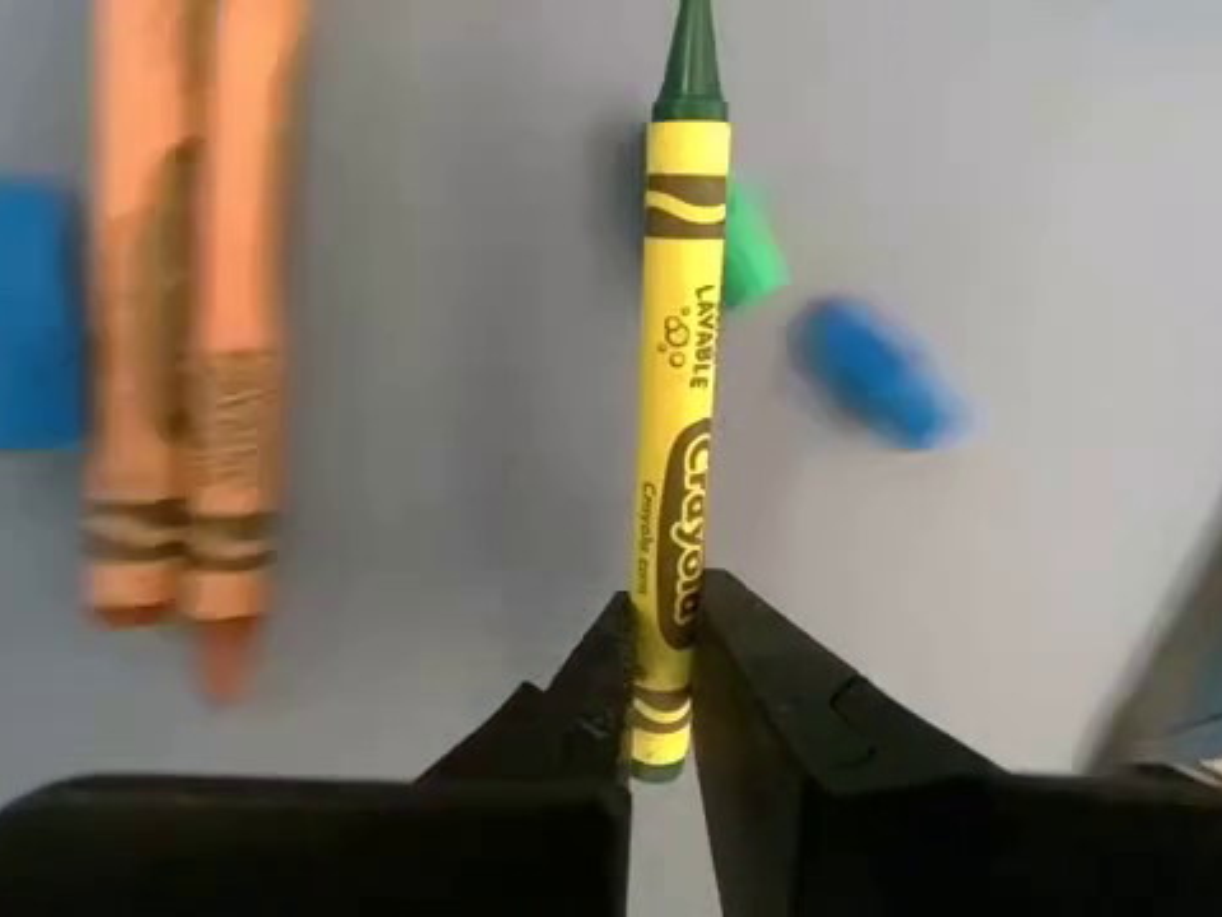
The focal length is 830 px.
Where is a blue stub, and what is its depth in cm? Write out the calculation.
Pixel: (14, 278)
Edge pixels: (17, 179), (17, 449)
Size in pixels = 449 - 179 = 270 px
Actual size: about 2.6 cm
Distance from the camera = focal length * actual size / size in pixels = 830 * 2.6 / 270 = 8.0 cm
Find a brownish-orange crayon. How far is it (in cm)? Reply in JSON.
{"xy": [255, 39], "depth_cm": 7.8}
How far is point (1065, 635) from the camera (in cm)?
18.5
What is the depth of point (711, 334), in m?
0.085
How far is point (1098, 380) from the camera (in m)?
0.161
